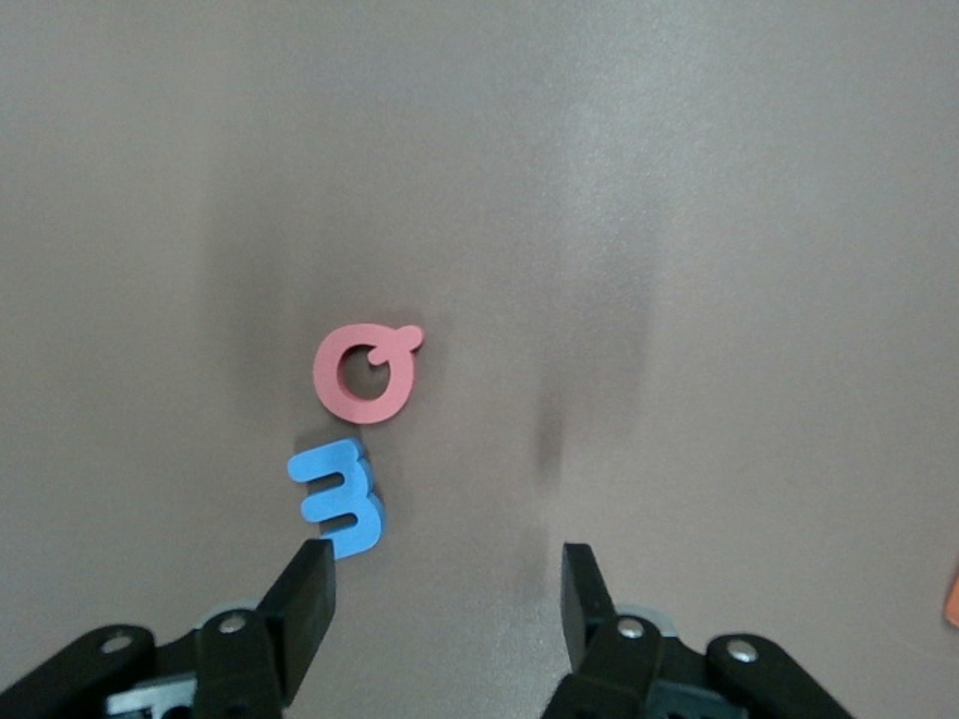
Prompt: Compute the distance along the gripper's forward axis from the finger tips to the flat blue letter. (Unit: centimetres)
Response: 2.5

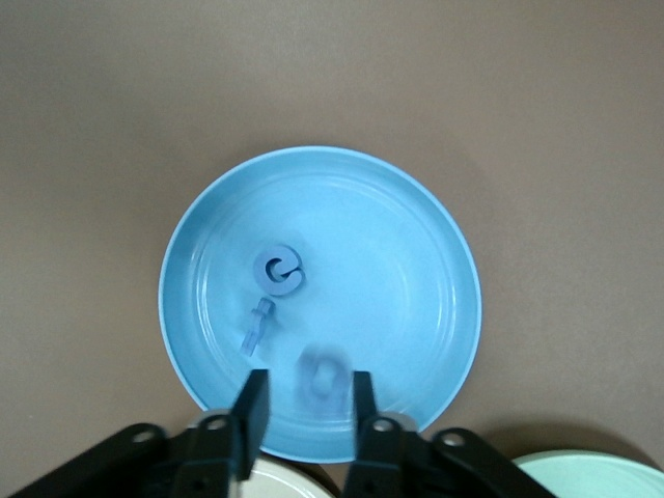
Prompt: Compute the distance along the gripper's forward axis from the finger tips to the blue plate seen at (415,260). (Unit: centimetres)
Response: 9.2

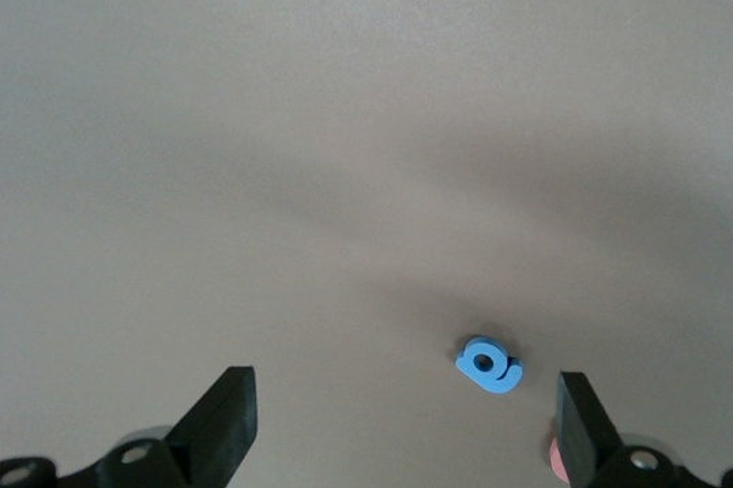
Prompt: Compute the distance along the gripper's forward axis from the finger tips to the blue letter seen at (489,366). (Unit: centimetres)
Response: 12.1

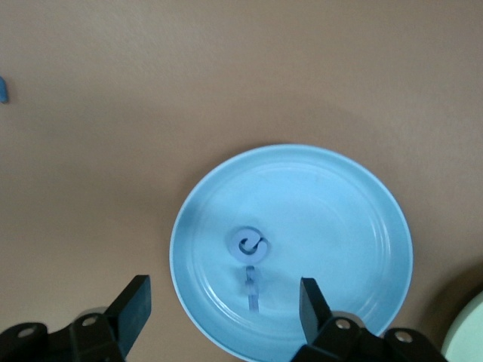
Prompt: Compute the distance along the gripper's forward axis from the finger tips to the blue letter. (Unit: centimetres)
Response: 9.0

